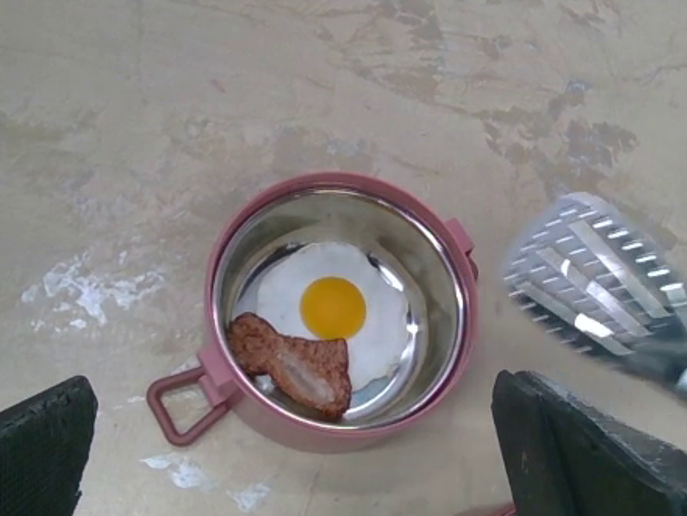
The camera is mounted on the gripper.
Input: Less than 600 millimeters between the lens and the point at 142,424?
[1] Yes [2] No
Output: [1]
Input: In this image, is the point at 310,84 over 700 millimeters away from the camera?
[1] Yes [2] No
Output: [2]
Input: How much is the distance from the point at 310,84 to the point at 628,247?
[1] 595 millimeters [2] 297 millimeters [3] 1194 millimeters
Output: [2]
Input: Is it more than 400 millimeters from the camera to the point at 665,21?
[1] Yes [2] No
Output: [1]
